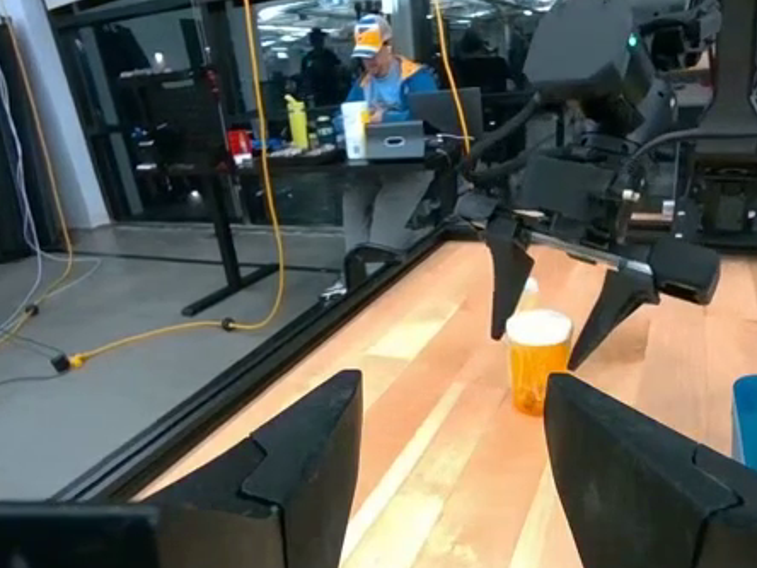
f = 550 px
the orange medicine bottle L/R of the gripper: Right
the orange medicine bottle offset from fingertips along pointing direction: 9.9 inches
